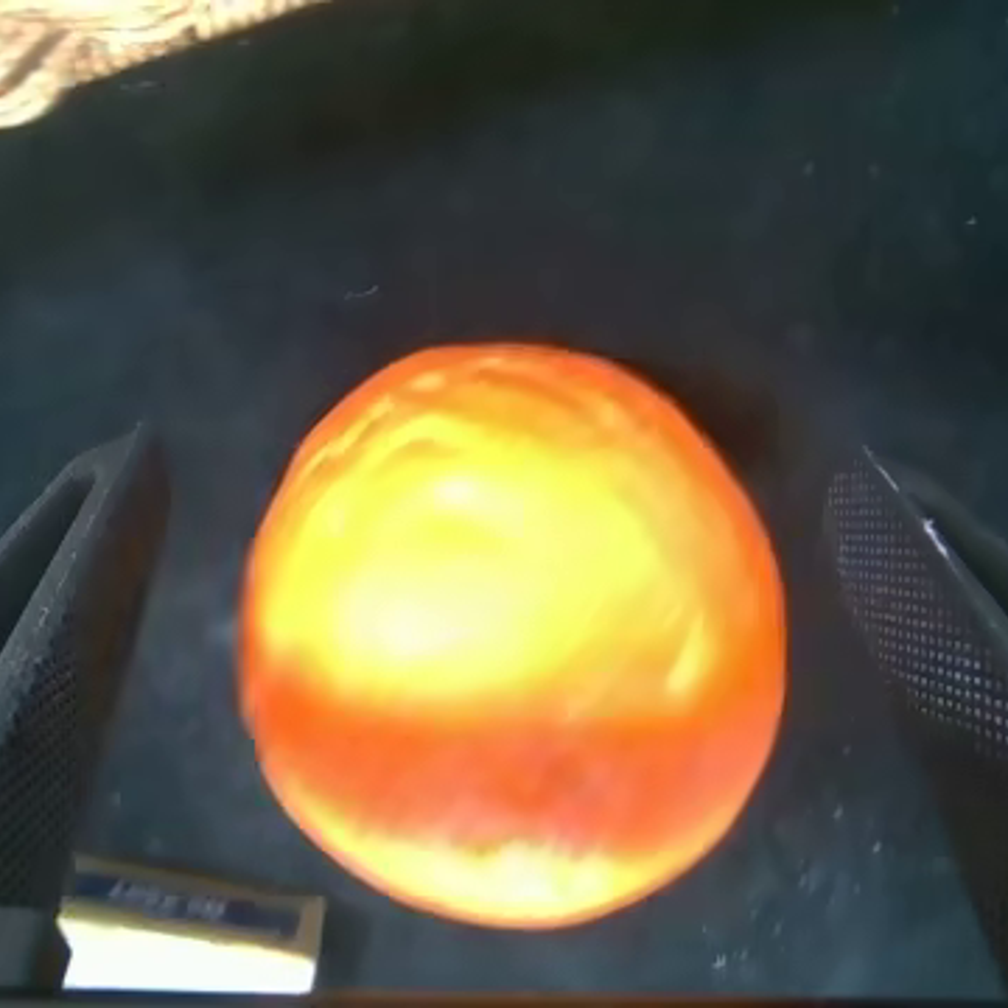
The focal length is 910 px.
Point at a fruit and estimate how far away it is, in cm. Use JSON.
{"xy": [511, 600], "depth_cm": 9.8}
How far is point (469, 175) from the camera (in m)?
0.136
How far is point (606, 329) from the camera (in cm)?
14.4
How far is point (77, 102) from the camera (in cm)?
13.3
